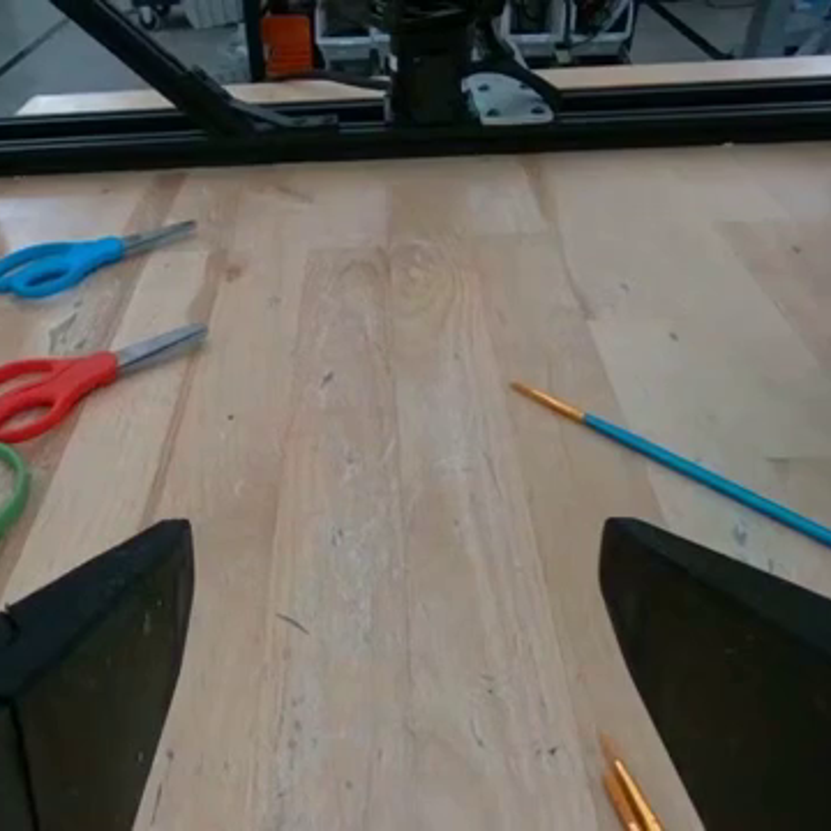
The sideways correction needed to align the end effector with the blue scissors located at (49,266) is 16.7 centimetres left.
For alignment with the red scissors located at (70,377), the direction of travel is left.
The approach depth from the fingertips to the blue scissors located at (49,266) is about 33.4 centimetres.
Measured along the approach axis, the fingertips are short of the red scissors located at (70,377) by 23.2 centimetres.
